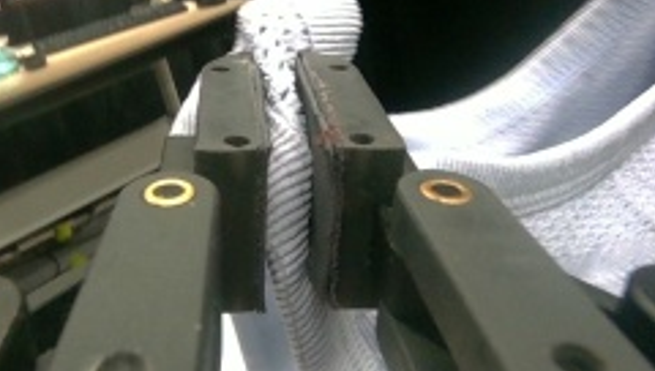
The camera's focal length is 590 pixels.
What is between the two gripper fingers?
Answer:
White ribbed fabric.
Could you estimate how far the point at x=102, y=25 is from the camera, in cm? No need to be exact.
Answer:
155 cm
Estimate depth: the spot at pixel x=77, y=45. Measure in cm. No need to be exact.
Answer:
147 cm
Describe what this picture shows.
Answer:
A dark robot gripper has its two fingers on either side of a fold of white ribbed fabric, with a desk or table edge in the background.
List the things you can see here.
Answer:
A black two-fingered gripper, a white textured cloth or garment, and a light brown tabletop.
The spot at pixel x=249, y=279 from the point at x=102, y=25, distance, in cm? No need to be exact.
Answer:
165 cm
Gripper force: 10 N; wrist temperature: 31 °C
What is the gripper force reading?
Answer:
The gripper force is 10 N.
